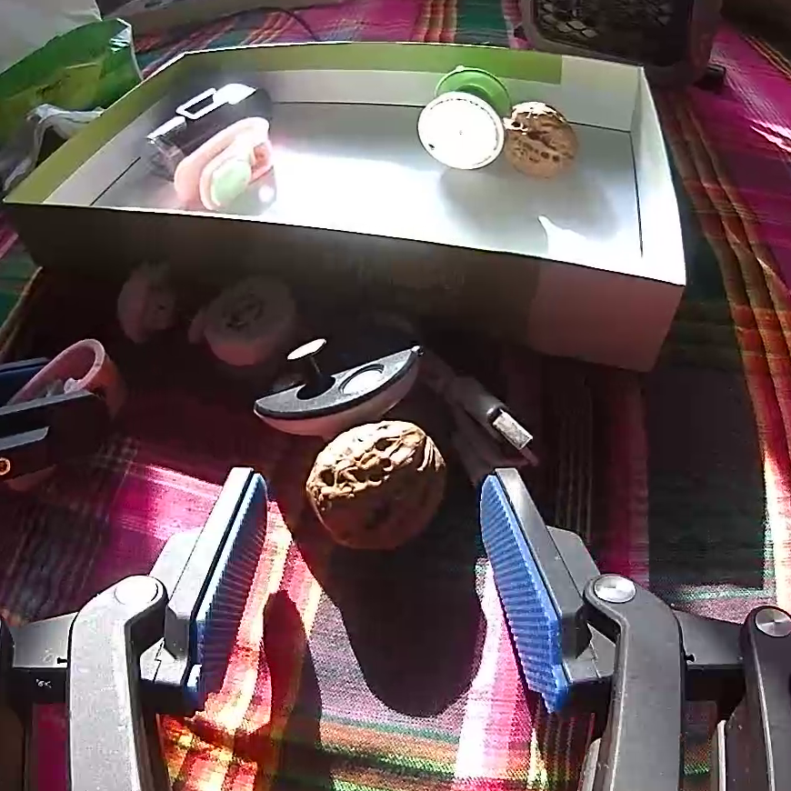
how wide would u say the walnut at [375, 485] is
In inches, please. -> Approximately 1.1 in.
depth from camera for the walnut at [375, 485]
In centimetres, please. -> Approximately 11.1 cm.
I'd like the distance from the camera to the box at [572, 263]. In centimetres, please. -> Approximately 12.7 cm.
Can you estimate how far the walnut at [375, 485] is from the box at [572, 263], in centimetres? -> Approximately 6.9 cm.
